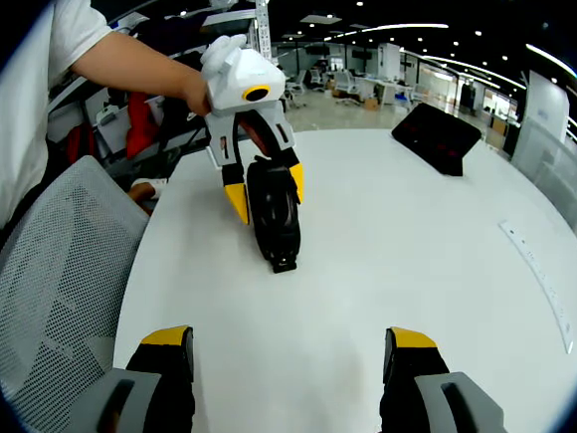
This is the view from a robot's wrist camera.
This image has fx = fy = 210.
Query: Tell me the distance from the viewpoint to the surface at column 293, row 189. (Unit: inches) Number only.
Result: 8
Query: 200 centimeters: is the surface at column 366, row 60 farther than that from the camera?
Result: Yes.
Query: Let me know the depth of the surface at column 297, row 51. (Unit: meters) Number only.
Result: 4.41
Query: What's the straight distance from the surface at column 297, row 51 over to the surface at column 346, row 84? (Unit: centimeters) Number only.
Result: 173
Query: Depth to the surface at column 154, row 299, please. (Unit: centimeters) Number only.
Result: 19
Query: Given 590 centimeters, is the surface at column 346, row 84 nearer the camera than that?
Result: Yes.
